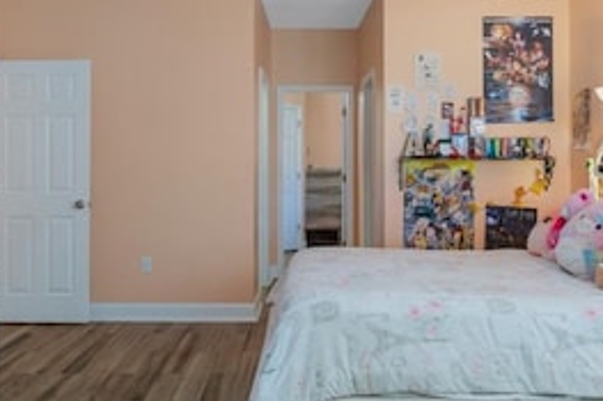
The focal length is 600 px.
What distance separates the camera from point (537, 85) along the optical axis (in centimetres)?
459

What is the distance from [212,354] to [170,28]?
2443 mm

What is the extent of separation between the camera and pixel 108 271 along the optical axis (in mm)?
4734

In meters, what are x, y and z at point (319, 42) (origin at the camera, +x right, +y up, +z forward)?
(0.20, 1.76, 6.41)

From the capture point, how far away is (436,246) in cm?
465

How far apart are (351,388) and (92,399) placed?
171cm

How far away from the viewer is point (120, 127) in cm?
465

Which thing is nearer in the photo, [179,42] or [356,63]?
[179,42]

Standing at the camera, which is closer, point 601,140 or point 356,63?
point 601,140

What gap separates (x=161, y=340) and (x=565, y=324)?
2908 mm

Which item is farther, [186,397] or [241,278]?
[241,278]

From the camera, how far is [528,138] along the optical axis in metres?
4.58

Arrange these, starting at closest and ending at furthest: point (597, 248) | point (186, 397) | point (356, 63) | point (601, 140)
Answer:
point (597, 248) < point (186, 397) < point (601, 140) < point (356, 63)

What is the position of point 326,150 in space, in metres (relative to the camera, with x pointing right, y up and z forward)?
(0.38, 0.82, 9.06)

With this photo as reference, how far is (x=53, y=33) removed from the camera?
4.57 meters

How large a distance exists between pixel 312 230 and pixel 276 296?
6089 millimetres

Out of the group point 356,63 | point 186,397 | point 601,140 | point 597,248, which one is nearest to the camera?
point 597,248

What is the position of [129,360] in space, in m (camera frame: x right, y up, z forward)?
(-1.08, -0.98, 3.89)

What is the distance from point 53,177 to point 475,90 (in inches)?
131

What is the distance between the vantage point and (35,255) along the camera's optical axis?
184 inches

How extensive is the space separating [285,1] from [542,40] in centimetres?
221

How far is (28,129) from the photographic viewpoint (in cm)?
461

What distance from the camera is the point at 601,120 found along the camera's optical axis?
13.5ft
